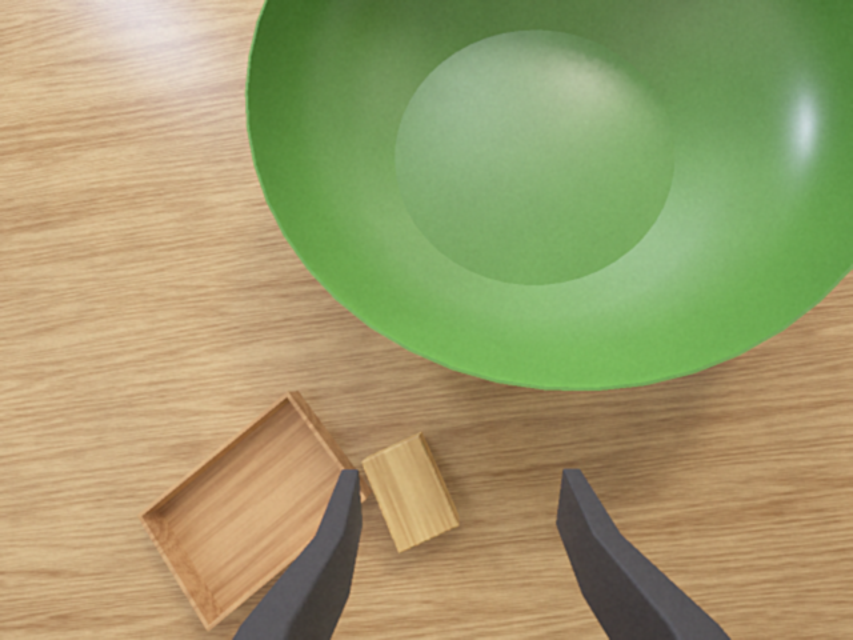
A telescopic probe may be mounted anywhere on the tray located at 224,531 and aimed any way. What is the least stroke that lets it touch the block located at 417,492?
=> 0.2 inches
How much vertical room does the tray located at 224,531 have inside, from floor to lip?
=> 0.4 inches
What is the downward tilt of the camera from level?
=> 80 degrees
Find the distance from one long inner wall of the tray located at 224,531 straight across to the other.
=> 2.2 inches
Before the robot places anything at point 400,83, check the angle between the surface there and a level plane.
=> 27 degrees
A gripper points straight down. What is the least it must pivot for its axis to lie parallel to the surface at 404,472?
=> 90 degrees
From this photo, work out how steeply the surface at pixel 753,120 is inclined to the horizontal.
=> 34 degrees
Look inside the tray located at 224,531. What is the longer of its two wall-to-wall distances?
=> 3.4 inches
